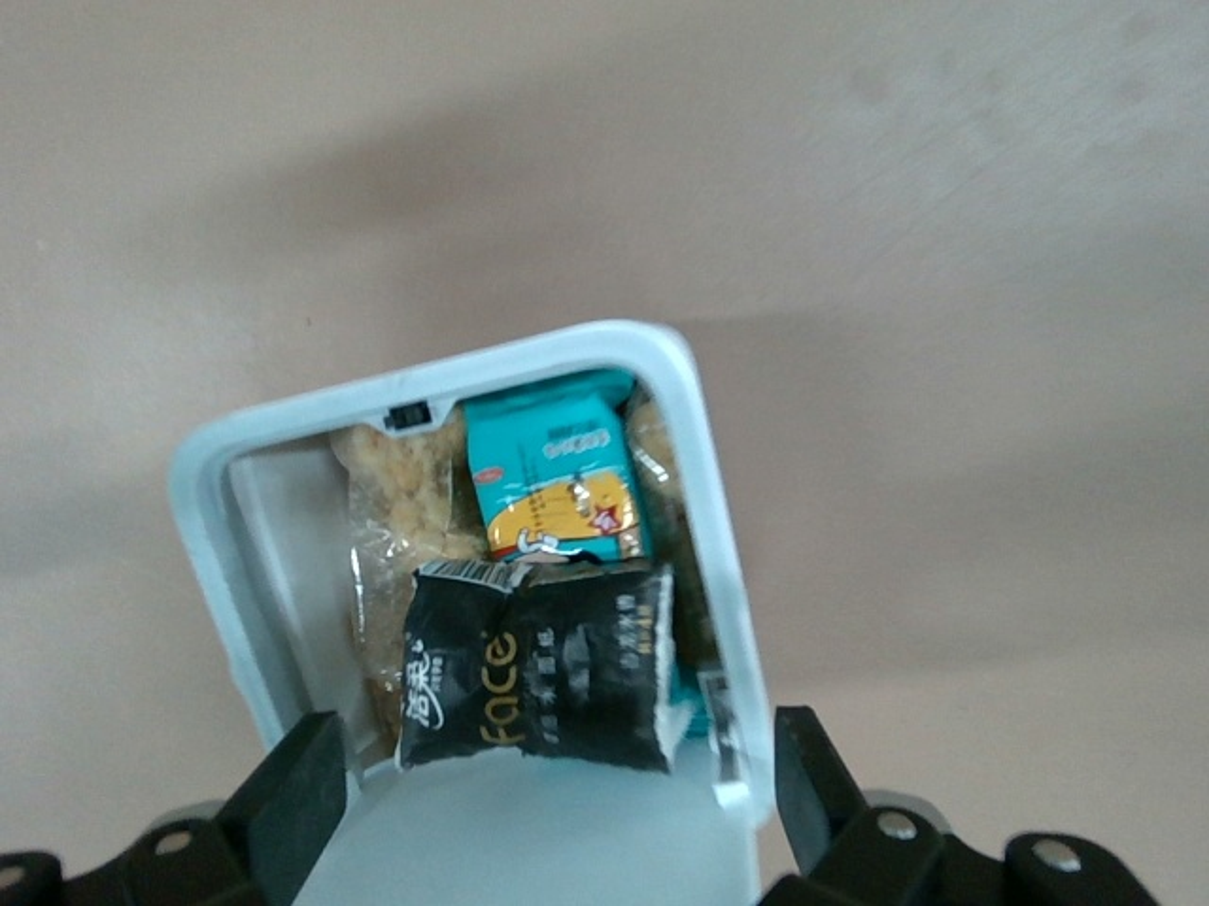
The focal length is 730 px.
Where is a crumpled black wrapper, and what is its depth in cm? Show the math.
Location: (539, 665)
Edges: (540, 756), (542, 563)
Size in the image = √((542 − 540)² + (756 − 563)²) = 193 px
Real size ≈ 5.2 cm
Depth = focal length × real size / size in the image = 730 × 5.2 / 193 = 19.7 cm
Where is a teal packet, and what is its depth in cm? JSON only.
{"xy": [556, 484], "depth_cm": 21.0}
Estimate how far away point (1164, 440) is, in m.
0.28
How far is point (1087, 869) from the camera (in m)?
0.09
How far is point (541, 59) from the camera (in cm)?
28.0
